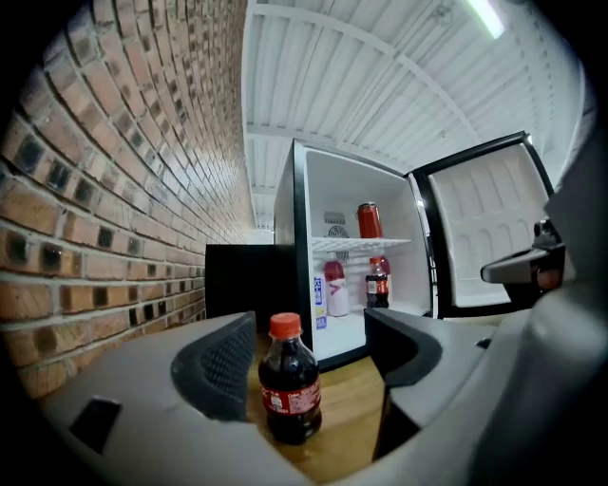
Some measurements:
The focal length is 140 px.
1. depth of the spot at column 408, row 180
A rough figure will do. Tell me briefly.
Looks like 40 cm.
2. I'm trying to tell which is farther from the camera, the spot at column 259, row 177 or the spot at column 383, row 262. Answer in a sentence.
The spot at column 259, row 177 is further.
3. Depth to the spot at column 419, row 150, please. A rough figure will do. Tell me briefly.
189 cm from the camera.
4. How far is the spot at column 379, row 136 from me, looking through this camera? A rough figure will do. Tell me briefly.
Close to 175 cm.
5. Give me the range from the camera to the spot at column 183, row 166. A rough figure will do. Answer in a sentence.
I'd estimate 43 cm.
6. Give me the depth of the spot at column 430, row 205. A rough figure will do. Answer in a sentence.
Its depth is about 33 cm.
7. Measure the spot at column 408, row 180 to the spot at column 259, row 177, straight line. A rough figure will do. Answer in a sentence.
It's about 283 cm.
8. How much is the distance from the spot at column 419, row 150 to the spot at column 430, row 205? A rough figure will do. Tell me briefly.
Somewhere around 273 cm.
